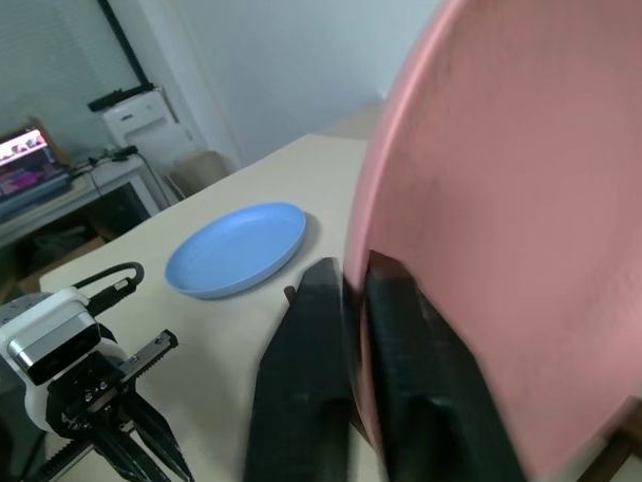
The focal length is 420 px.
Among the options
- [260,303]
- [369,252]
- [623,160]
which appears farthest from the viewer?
[260,303]

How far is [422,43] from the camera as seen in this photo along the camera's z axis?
2.97 inches

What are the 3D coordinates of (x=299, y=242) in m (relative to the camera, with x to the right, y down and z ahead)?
(-0.026, 0.002, 0.505)

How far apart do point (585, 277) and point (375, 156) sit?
0.416 ft

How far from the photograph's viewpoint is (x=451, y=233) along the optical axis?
11.5 cm

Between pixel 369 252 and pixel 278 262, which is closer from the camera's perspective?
pixel 369 252

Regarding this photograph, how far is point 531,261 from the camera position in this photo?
140mm

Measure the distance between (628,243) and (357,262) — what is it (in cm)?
13.9

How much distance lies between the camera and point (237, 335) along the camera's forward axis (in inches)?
16.31

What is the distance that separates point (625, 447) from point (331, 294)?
0.243m

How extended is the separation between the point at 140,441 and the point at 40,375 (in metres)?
0.091

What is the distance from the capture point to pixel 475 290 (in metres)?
0.127

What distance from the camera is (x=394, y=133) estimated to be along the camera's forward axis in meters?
0.073

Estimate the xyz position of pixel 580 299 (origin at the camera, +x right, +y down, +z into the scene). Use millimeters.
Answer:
(99, 22, 161)

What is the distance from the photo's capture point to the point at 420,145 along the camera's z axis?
0.324ft

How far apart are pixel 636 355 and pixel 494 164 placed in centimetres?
11.4

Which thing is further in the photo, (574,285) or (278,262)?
(278,262)

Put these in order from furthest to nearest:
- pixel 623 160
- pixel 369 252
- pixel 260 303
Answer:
pixel 260 303
pixel 623 160
pixel 369 252

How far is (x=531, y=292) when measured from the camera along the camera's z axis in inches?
5.70

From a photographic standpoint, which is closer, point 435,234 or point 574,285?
point 435,234

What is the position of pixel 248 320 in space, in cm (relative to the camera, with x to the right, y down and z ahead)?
(-7.5, 8.2, 42.9)

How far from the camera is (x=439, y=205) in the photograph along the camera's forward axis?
11.0cm

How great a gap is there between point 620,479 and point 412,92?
0.811 ft
